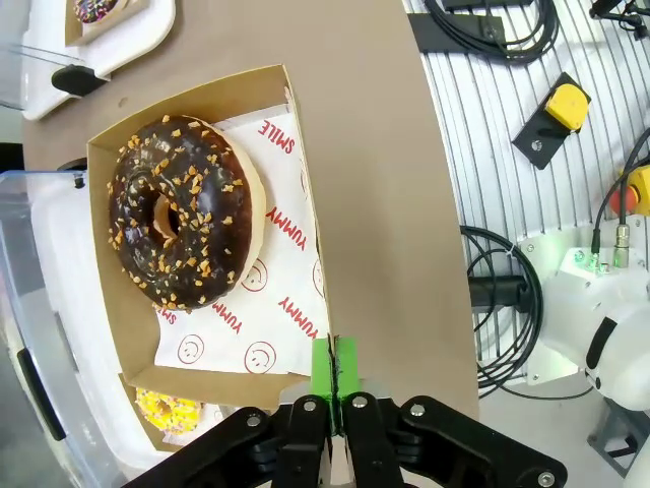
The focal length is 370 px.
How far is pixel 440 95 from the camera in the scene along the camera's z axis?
18.37 inches

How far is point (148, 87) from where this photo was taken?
0.384m

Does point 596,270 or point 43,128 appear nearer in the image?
point 596,270

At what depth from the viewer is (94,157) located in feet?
0.544

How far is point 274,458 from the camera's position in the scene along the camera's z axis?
3.75 inches

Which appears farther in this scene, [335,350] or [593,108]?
[593,108]

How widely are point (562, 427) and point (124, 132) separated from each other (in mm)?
1703

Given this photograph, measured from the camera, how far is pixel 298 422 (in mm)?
93

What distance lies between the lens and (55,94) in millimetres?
391

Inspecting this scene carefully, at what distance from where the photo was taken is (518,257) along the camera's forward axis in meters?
0.458

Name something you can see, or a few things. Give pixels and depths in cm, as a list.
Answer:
- chocolate donut [204,249]: 14.3 cm

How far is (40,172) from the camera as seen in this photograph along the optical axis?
0.955ft

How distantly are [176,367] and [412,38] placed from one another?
1.192 feet

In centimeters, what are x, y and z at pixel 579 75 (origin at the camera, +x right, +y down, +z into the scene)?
(39.2, -26.5, 41.9)

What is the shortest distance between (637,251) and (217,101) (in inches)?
22.89

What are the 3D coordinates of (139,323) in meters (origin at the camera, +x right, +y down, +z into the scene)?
(-0.105, 0.043, 0.189)

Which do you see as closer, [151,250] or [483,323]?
[151,250]

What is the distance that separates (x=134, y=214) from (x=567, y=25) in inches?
24.83
